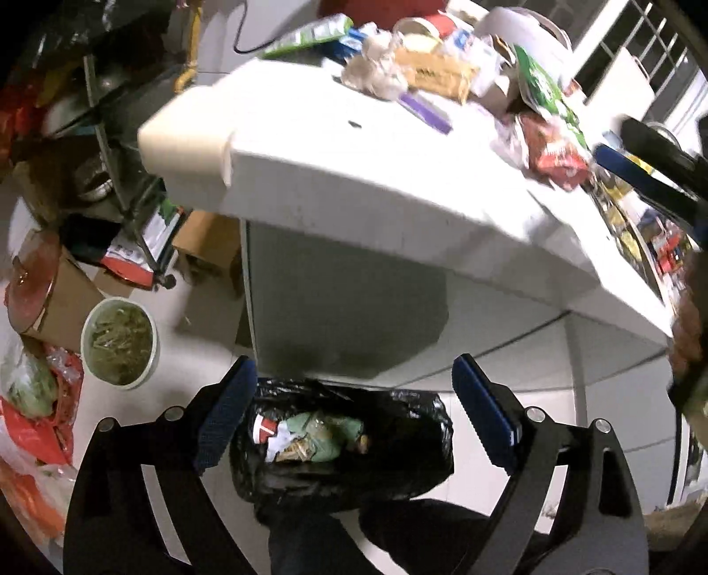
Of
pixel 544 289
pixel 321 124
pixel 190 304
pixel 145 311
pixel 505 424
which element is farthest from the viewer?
pixel 190 304

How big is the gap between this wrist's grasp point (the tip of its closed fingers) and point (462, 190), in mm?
111

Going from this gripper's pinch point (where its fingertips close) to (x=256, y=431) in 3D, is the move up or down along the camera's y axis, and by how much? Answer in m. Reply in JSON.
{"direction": "down", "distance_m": 0.369}

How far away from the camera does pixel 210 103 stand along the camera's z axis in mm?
106

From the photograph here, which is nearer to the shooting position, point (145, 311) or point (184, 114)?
point (184, 114)

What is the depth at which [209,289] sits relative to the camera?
2.765 feet

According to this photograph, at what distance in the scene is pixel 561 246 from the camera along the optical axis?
0.539ft

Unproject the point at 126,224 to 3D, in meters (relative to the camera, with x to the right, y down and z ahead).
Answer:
(-0.582, -0.161, 0.493)

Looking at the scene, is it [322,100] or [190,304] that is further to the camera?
[190,304]

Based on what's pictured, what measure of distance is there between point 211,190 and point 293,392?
0.393 meters

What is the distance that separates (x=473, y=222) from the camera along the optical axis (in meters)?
0.136

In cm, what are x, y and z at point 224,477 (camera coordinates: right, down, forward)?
(-39.6, 56.9, 59.9)

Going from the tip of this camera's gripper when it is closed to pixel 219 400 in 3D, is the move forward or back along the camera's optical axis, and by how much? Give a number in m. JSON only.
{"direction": "back", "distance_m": 0.055}

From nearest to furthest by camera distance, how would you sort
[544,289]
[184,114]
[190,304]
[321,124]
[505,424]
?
1. [505,424]
2. [184,114]
3. [321,124]
4. [544,289]
5. [190,304]

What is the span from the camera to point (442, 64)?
0.552 ft

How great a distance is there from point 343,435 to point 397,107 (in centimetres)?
80.4

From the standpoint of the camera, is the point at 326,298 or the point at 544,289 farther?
the point at 326,298

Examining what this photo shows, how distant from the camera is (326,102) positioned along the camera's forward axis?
14.7 centimetres

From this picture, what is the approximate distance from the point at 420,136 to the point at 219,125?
0.126m

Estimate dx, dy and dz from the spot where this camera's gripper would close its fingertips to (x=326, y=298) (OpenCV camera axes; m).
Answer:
(-0.031, -0.024, 0.159)

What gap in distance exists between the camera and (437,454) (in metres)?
0.465

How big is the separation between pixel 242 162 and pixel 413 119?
132 mm

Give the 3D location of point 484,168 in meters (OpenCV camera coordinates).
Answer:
(0.095, -0.089, 0.172)

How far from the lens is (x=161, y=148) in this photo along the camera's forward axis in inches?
3.59

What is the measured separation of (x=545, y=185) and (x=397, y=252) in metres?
0.198

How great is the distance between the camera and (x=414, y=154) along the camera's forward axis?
144 millimetres

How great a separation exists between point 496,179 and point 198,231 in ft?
2.521
